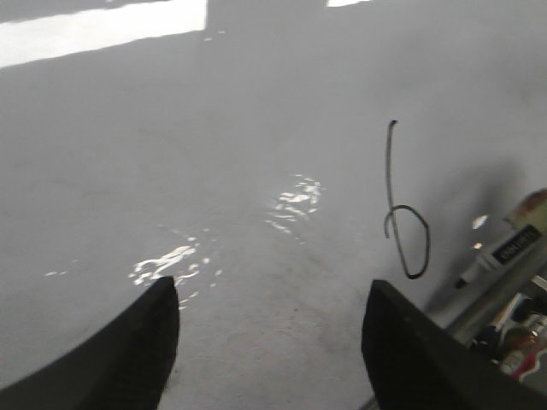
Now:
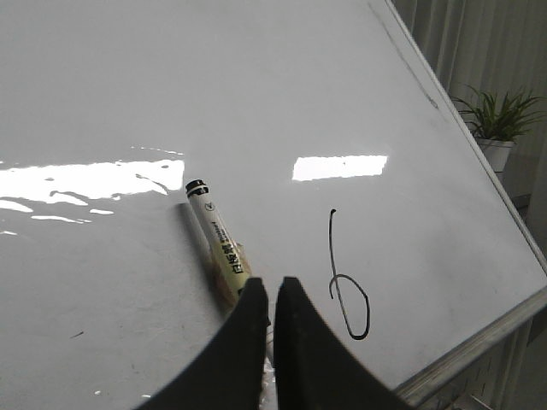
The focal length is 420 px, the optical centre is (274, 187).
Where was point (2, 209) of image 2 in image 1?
out of view
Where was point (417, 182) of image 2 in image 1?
[499, 55]
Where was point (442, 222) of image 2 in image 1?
[523, 107]
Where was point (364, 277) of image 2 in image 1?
[426, 203]
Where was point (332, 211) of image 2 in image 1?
[392, 123]
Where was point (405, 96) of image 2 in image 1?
out of view
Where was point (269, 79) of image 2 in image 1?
out of view
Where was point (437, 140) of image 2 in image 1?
out of view
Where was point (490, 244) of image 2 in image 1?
out of view
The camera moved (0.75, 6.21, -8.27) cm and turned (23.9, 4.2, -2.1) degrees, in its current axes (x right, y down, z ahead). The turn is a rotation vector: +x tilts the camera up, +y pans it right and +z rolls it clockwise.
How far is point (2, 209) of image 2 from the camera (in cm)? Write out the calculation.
Match in image 1: out of view, so can't triangulate
Depth ≈ 23.3 cm
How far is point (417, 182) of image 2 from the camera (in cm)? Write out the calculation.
Match in image 1: (499, 55)
Lens distortion: small
With the camera's turn undone = (499, 55) rotated by (-23.9, -4.2, 2.1) degrees = (455, 243)
Parallax in y = 243 - 182 = 61 px
Pixels from centre = 243 - 187 = 56 px
Depth = (focal length × move down - pixels from centre × move ahead) / parallax = (420 × 6.21 - 56 × (-8.27)) / 61 = (2608.2 - (-463.12)) / 61 = 3071.32 / 61 = 50.3 cm
